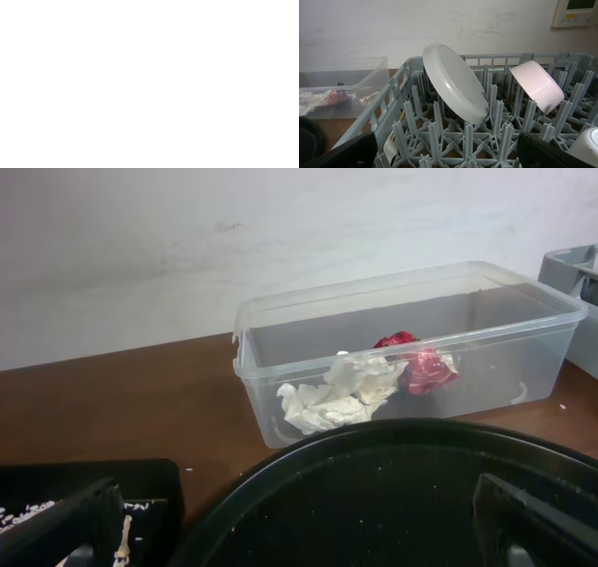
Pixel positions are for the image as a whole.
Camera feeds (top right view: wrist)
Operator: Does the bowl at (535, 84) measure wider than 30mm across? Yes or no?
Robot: yes
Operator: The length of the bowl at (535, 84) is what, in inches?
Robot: ~4in
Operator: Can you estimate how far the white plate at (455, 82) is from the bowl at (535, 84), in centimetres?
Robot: ~15cm
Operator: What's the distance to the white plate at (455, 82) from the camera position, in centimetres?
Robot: ~25cm
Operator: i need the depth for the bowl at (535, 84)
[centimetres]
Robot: ~28cm
